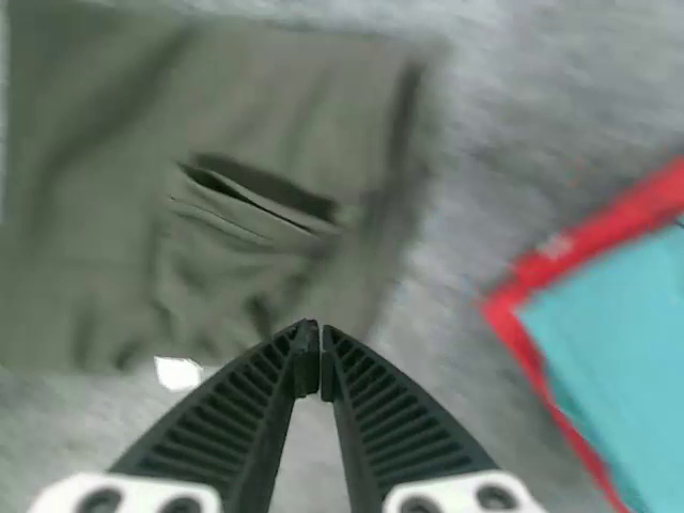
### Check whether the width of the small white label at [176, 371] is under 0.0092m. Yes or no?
no

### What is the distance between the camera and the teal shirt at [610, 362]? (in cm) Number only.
18.2

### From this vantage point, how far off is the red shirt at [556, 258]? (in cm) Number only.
20.5

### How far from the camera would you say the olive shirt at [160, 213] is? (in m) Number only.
0.218

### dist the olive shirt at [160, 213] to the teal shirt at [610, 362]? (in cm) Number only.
19.6

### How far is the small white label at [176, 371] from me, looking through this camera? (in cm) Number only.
23.5

